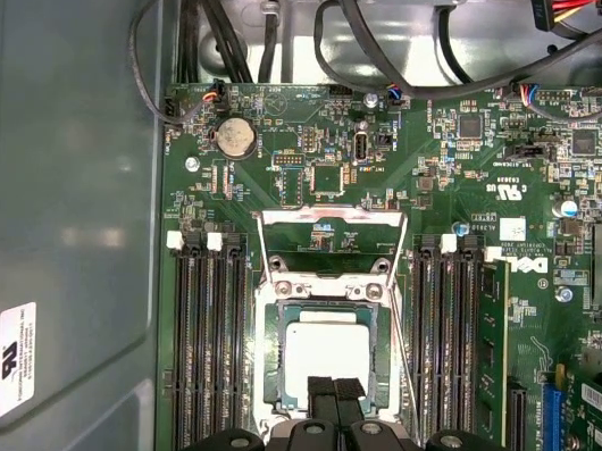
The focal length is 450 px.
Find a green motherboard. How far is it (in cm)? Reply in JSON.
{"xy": [470, 202], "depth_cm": 23.3}
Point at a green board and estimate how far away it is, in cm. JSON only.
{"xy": [440, 163], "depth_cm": 23.5}
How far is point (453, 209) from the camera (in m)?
0.233
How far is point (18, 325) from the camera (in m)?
0.133
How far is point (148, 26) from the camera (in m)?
0.221
